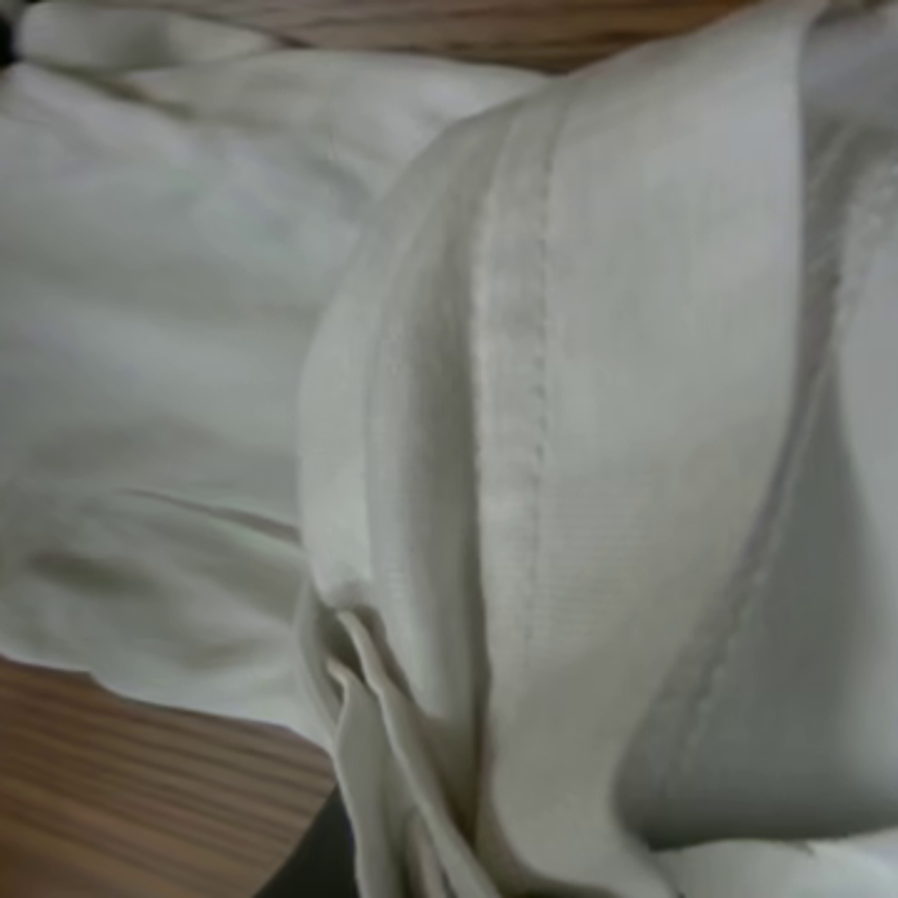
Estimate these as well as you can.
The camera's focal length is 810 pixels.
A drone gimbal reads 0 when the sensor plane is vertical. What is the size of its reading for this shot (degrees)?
approximately 59 deg
